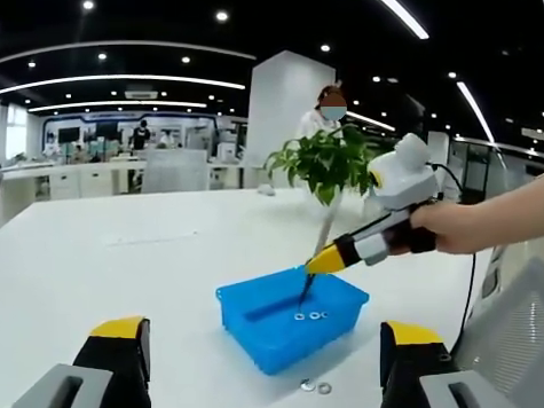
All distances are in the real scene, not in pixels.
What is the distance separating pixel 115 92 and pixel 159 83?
3.394 ft

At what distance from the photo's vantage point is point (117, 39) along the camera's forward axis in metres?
2.33

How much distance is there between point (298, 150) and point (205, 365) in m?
0.70

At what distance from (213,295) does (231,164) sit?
274.3 cm

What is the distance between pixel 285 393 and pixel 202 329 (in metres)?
0.14

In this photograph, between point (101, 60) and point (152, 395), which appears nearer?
point (152, 395)

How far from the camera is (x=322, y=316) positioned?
310 mm

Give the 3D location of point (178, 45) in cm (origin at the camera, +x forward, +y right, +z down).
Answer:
(287.2, -139.9, -239.0)

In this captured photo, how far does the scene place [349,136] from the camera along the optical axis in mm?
757

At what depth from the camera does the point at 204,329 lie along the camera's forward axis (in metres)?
0.27

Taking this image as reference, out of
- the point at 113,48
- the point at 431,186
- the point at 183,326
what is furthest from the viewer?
the point at 113,48

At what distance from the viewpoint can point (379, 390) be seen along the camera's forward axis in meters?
0.18

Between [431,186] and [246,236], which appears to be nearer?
[431,186]

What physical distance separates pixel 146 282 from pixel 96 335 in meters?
0.32

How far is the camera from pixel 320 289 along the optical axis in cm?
35.0

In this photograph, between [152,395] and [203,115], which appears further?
[203,115]

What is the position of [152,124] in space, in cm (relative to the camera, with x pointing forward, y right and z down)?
(435.7, -243.9, -164.0)

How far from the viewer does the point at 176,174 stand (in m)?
1.55

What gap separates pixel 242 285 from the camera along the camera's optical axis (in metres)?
0.30

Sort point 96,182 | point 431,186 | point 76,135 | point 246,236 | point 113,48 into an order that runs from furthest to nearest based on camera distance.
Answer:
point 76,135 > point 113,48 > point 96,182 > point 246,236 > point 431,186

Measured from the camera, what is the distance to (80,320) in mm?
224

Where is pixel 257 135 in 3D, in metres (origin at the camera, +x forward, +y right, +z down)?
(3.429, -0.214, -0.991)
